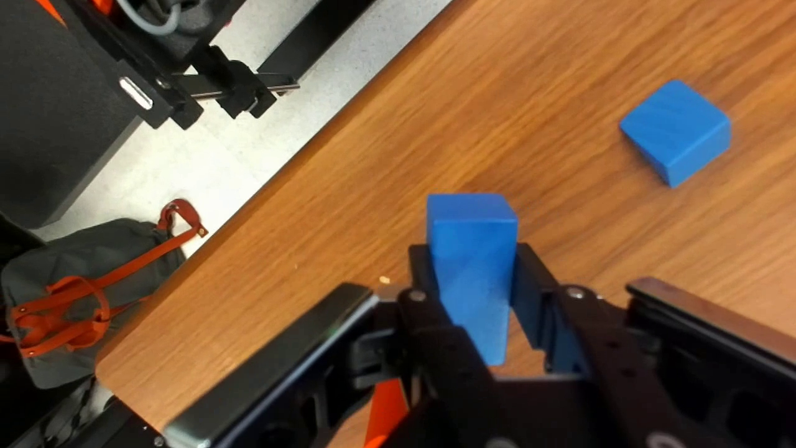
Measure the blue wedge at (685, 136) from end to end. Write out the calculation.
Physical span ≈ 3.7 cm
Opposite edges: (651, 95), (708, 163)
Apparent span = sqrt((708 - 651)^2 + (163 - 95)^2) = 89 px
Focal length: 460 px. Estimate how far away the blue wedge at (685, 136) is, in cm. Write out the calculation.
Distance from the camera = focal length * physical span / apparent span = 460 * 3.7 / 89 = 19.1 cm
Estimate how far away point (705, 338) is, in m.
0.107
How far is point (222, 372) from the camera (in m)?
0.272
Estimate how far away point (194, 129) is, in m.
1.025
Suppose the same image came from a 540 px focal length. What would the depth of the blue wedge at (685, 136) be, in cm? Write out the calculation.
Distance from the camera = focal length * physical span / apparent span = 540 * 3.7 / 89 = 22.4 cm
